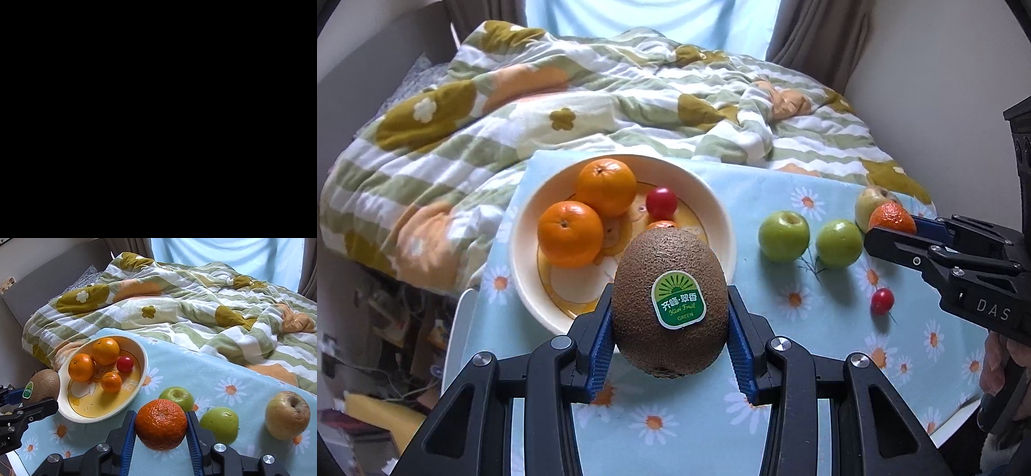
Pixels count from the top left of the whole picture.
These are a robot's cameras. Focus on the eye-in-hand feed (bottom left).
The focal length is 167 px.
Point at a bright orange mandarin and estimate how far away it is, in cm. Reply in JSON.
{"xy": [161, 424], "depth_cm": 10.2}
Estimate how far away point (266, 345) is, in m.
0.48
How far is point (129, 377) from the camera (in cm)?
30.5
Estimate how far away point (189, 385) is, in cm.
28.2
